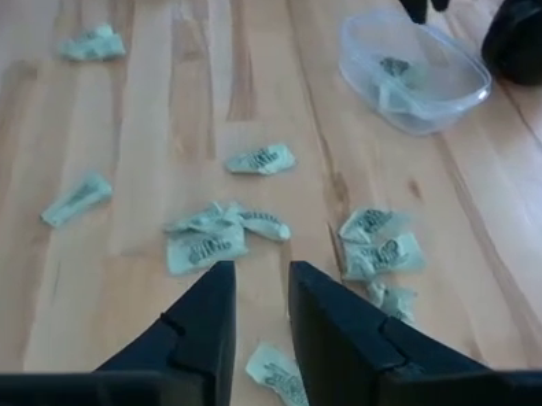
Q1. Give the depth of the spot at (198, 85) relative to the camera. (Unit: inches)
A1. 17.8 inches

Q2. Where along the depth axis is the spot at (507, 87), counting from the camera? (Unit: inches)
A2. 19.7 inches

Q3. Let me know the depth of the spot at (63, 225). (Unit: inches)
A3. 13.4 inches

Q4. Please tell me the depth of the spot at (83, 344) as seen from the camera. (Unit: inches)
A4. 11.3 inches

Q5. 8 inches — is the spot at (11, 132) closer than that to the camera?
A5. No

Q6. which is nearer, the spot at (128, 279) or the spot at (434, 394)
A6. The spot at (434, 394)

Q7. How far is it from the spot at (507, 87) over to the spot at (11, 132)? (Unit: inches)
A7. 19.8 inches

